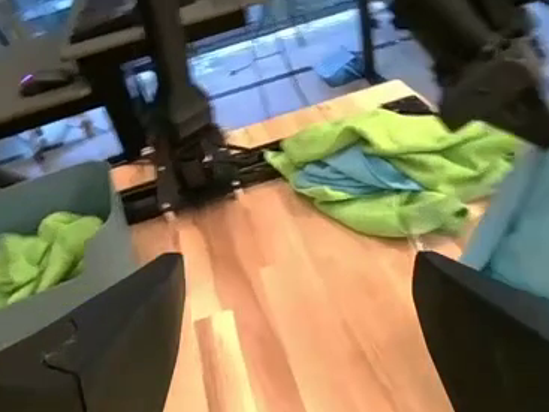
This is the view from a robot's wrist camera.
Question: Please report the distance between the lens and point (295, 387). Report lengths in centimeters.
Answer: About 46.6 cm from the camera.

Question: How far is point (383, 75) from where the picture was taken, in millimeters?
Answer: Looks like 2852 mm.

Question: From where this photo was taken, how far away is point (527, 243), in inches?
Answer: That's 13.7 in.

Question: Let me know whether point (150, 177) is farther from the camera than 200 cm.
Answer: nope

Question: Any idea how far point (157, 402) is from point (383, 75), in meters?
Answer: Roughly 2.954 m.

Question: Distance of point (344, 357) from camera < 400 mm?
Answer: nope

